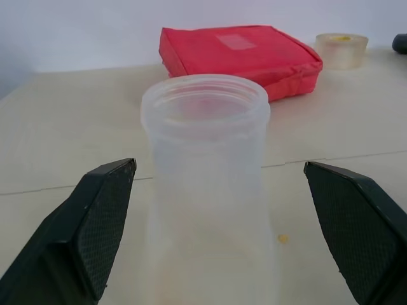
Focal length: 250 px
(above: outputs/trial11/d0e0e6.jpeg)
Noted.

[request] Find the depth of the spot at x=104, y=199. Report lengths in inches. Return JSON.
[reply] {"answer_in": 2.7}
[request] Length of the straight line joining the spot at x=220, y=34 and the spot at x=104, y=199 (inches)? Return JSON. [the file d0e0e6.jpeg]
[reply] {"answer_in": 19.6}
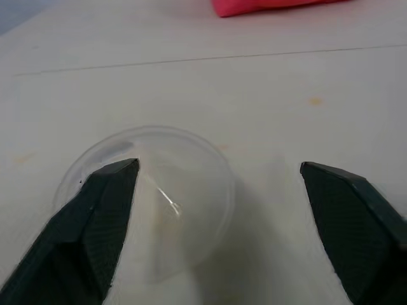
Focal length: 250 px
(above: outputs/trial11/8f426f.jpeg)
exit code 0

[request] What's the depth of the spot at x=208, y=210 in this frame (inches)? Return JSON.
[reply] {"answer_in": 5.2}
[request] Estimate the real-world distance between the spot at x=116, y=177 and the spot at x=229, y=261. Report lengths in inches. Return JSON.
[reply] {"answer_in": 2.6}
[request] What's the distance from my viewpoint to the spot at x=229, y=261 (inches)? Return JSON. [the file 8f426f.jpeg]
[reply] {"answer_in": 4.4}
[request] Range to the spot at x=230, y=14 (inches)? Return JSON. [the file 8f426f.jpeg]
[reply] {"answer_in": 14.5}
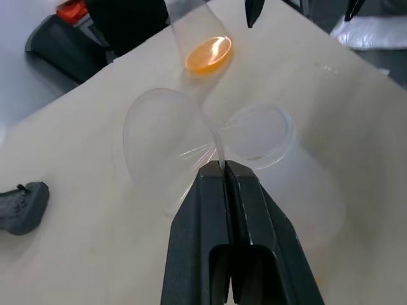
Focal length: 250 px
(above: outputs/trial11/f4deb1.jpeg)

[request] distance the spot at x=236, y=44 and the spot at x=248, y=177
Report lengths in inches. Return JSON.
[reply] {"answer_in": 18.6}
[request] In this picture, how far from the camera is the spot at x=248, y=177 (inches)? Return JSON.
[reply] {"answer_in": 2.9}
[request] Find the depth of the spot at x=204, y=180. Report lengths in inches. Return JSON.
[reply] {"answer_in": 2.9}
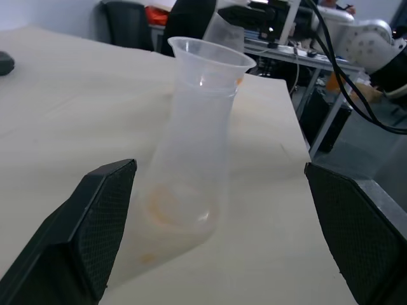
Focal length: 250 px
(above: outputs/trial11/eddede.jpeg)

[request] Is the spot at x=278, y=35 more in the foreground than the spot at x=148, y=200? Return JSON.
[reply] {"answer": false}
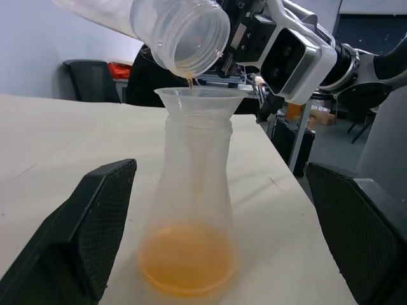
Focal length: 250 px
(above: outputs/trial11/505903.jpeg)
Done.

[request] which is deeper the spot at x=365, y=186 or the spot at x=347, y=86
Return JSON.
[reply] {"answer": "spot at x=347, y=86"}
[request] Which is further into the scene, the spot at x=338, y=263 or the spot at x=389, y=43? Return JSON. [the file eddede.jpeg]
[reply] {"answer": "spot at x=389, y=43"}
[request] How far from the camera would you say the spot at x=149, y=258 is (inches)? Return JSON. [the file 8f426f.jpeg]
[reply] {"answer_in": 4.5}
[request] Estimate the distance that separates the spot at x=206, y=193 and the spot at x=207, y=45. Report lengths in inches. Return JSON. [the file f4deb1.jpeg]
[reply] {"answer_in": 18.0}
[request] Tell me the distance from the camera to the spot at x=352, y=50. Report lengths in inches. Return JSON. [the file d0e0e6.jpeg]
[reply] {"answer_in": 19.7}
